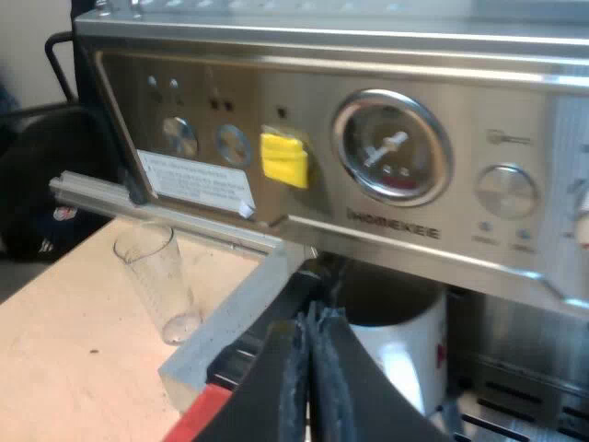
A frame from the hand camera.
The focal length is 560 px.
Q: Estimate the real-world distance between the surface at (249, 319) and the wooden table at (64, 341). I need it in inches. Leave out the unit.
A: 8.9
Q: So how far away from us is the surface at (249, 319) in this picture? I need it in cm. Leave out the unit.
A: 48.2
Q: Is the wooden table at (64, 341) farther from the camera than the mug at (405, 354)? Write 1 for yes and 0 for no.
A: 1
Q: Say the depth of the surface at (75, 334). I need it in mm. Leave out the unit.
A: 587
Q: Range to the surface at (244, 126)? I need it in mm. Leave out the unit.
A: 235
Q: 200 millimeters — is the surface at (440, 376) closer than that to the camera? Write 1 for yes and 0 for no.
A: 0
